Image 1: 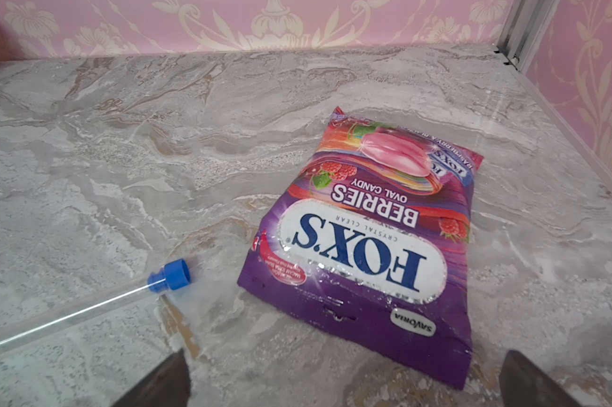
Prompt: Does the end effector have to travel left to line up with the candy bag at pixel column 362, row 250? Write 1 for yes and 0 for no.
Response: 0

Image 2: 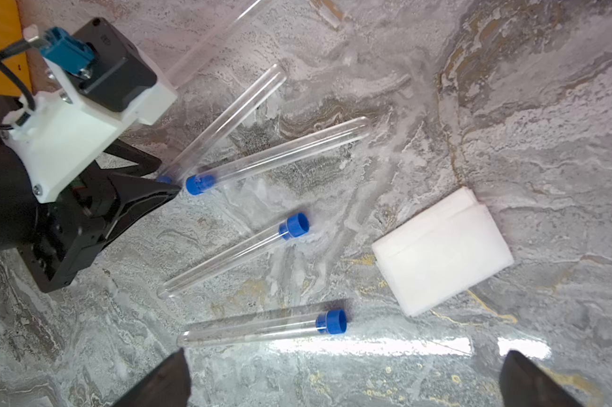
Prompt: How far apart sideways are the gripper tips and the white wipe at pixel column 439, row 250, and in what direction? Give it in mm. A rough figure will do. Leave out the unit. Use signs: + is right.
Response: +63

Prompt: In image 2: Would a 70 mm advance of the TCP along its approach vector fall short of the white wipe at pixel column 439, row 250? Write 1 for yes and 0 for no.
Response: 1

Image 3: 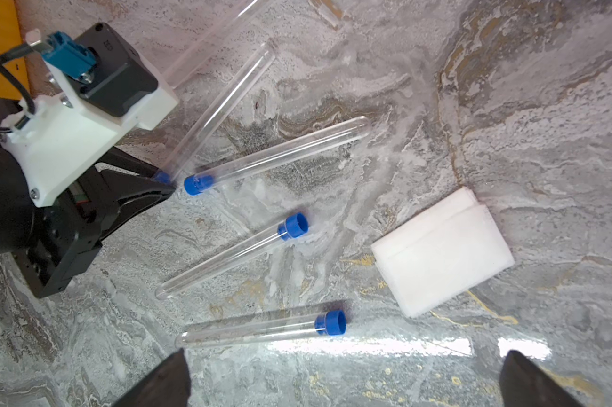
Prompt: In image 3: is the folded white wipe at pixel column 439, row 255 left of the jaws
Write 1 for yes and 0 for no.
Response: 0

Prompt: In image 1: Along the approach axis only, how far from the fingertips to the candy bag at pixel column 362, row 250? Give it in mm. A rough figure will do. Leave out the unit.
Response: 85

